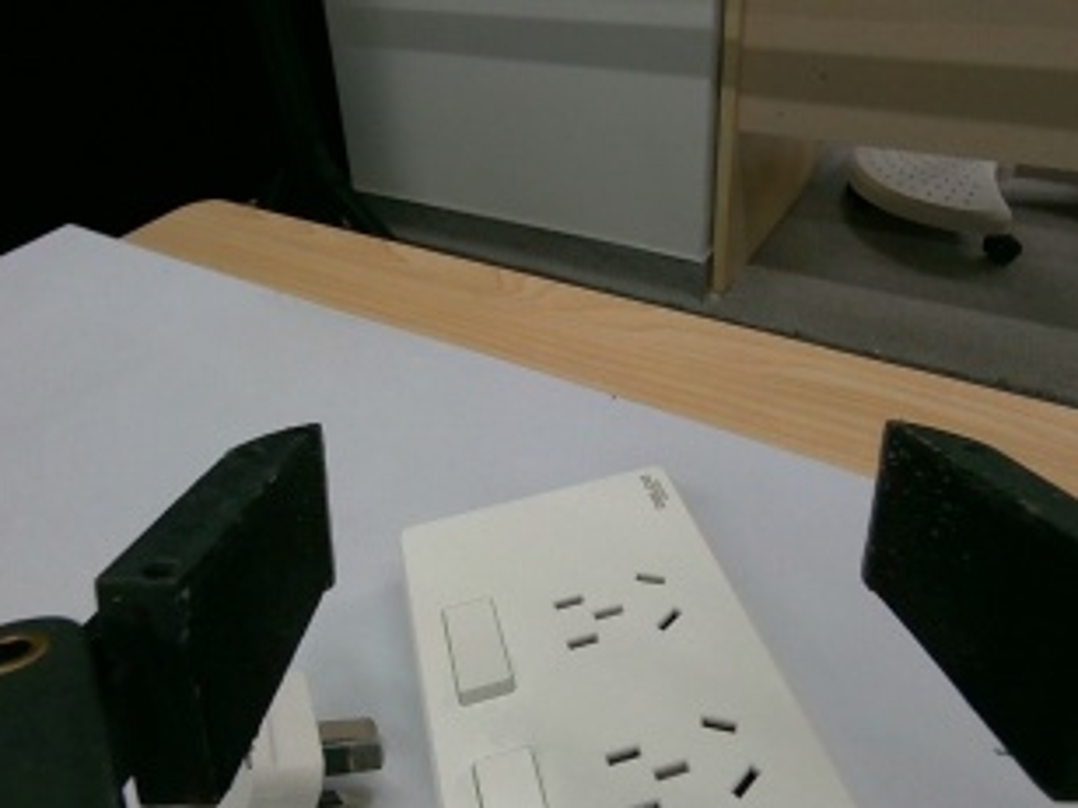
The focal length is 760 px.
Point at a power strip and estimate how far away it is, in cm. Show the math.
Location: (621, 725)
Edges: (424, 705), (763, 650)
Apparent size = sqrt((763 - 424)^2 + (705 - 650)^2) = 343 px
Physical size: about 8.4 cm
Depth = focal length * physical size / apparent size = 760 * 8.4 / 343 = 18.6 cm
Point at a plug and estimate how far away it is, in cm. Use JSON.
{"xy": [306, 750], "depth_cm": 16.9}
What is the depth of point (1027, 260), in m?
1.527
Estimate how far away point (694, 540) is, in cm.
21.6
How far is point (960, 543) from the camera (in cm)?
9.0
